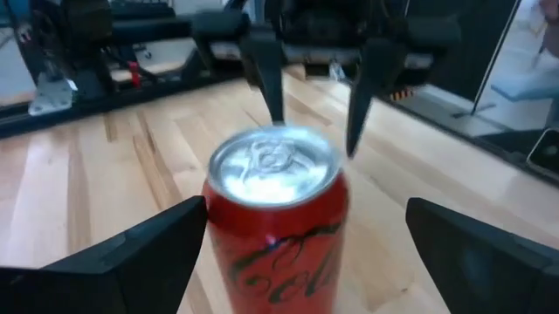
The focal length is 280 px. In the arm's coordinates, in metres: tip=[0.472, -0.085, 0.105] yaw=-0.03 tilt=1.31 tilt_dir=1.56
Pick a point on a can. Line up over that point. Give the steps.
Can: at (275, 219)
Going straight down, the gripper lands at: (308, 209)
Error right in the picture ≈ -0.012 m
Error up in the picture ≈ -0.013 m
Picture right, in the arm's axes = (cos(yaw), sin(yaw)) = (cos(-0.03), sin(-0.03)) = (1.000, -0.030)
Picture up, in the arm's axes = (-sin(yaw), cos(yaw)) = (0.030, 1.000)
Move = error right · picture right + error up · picture up = -0.012 · (1.000, -0.030) + (-0.013) · (0.030, 1.000) = (-0.012, -0.013) m
Target = tip + move = (0.472, -0.085) + (-0.012, -0.013) = (0.460, -0.098) m
Distance to move = √((-0.012)² + (-0.013)²) = 0.018 m
Lined up before the move (within 0.02 m)? 0.018 < 0.02, so yes
